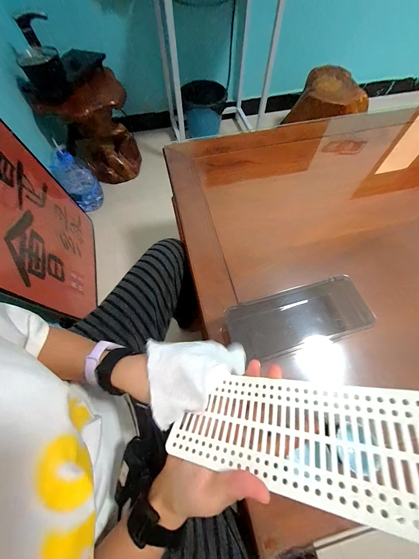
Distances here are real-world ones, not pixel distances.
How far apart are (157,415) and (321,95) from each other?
5.205ft

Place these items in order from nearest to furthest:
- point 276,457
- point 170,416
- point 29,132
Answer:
point 276,457
point 170,416
point 29,132

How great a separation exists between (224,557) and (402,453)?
361 millimetres

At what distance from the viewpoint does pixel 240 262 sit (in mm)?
641

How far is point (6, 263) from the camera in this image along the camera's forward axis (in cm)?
66.5

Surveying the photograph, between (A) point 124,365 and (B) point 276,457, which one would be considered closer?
(B) point 276,457

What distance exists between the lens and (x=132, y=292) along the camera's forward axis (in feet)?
1.71

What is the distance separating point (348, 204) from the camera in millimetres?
678

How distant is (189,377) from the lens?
25.9cm

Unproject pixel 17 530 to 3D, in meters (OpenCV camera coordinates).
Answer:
(-0.140, 0.183, 0.169)

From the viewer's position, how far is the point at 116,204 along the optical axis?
1306 millimetres

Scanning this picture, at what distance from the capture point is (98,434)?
1.004ft

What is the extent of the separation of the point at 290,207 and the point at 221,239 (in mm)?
199

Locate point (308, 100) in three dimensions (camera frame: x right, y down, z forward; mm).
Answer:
(499, -901, 1161)

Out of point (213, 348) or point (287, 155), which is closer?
point (213, 348)

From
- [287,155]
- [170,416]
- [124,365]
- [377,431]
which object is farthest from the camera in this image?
[287,155]

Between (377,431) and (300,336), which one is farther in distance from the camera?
(300,336)

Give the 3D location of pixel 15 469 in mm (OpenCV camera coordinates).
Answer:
(-153, 149, 182)

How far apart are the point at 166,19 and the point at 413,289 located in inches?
51.16

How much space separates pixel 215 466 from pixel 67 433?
0.14 meters

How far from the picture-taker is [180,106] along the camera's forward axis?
51.16 inches

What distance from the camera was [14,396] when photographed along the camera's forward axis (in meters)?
0.20

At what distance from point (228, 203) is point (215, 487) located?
1.930 ft
